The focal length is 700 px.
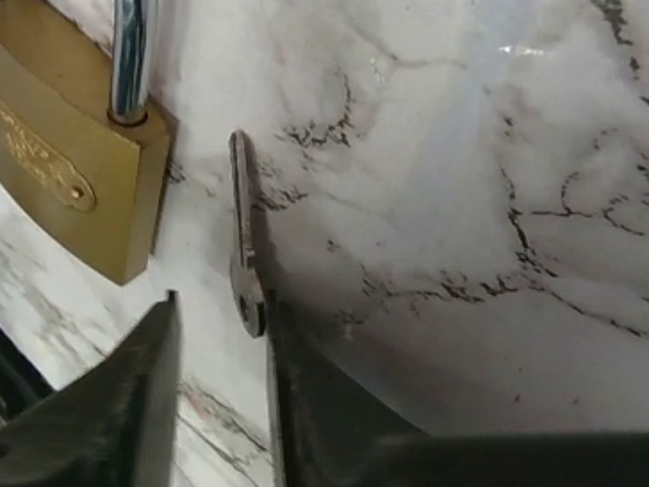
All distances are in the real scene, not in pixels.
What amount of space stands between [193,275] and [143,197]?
0.029m

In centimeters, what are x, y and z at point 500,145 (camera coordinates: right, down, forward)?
(2.4, -1.3, 9.8)

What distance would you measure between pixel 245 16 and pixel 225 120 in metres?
0.023

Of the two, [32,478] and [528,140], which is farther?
[528,140]

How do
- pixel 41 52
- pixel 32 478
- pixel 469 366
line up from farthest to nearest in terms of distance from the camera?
pixel 41 52 > pixel 469 366 > pixel 32 478

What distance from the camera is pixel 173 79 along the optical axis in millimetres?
137

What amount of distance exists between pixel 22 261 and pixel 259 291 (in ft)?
0.469

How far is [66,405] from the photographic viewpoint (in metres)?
0.088

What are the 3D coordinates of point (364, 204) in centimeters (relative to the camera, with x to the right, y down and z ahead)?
(0.7, -0.7, 12.0)

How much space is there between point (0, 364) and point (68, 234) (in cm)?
19.8

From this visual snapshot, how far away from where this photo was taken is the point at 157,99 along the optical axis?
0.144 m

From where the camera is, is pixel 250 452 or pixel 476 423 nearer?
pixel 476 423

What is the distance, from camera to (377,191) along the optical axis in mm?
116

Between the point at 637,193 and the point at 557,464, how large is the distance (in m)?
0.063

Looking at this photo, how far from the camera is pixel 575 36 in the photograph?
8.4 cm

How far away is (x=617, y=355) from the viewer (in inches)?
4.02

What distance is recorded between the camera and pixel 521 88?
0.092 m

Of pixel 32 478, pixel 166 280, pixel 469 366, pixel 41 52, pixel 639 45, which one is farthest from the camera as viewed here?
pixel 166 280

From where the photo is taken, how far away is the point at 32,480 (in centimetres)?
5.5

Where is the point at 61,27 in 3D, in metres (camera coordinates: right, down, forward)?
(-0.059, -0.048, 0.150)

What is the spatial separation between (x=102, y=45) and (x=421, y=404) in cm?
10.0

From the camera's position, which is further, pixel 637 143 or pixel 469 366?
pixel 469 366

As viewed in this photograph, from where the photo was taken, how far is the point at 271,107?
0.123 metres
